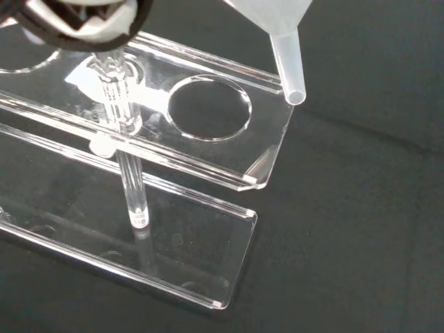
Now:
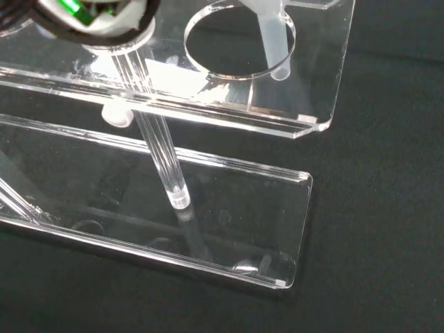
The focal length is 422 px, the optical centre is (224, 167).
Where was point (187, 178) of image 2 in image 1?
[149, 201]
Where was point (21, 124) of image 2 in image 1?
[2, 129]
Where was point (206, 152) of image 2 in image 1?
[168, 181]
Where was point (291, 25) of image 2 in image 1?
[248, 101]
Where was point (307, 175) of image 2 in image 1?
[253, 213]
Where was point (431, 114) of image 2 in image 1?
[362, 175]
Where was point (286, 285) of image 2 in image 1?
[222, 306]
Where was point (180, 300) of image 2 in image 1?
[126, 310]
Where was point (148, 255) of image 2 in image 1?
[101, 265]
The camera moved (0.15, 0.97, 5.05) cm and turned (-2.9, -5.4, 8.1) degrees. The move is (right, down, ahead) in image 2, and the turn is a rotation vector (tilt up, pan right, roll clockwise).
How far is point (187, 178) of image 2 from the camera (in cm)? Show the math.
In image 1: (149, 201)
Lens distortion: small
Without the rotation = (149, 201) rotated by (2.9, 5.4, -8.1) degrees = (193, 187)
Parallax in y = 187 - 178 = 9 px, too small to triangulate
Depth by eye: about 35.9 cm
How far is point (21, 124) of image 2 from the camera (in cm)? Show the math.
In image 1: (2, 129)
Lens distortion: small
Without the rotation = (2, 129) rotated by (2.9, 5.4, -8.1) degrees = (45, 137)
Parallax in x = 45 - 21 = 24 px
Pixels from centre = 45 - 224 = -179 px
Depth = (focal length * move right - pixels from centre * move ahead) / parallax = (422 * 0.15 - (-179) * 5.05) / 24 = (63.3 - (-903.95)) / 24 = 967.25 / 24 = 40.3 cm
